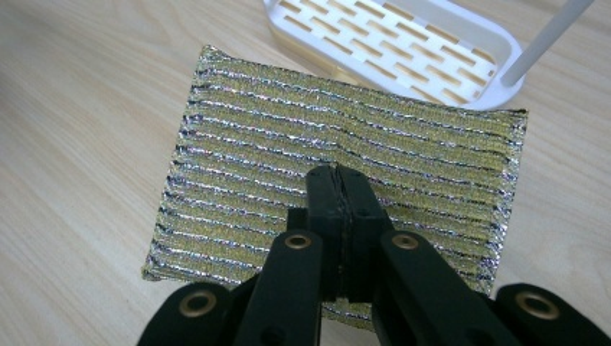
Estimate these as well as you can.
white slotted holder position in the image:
column 404, row 49
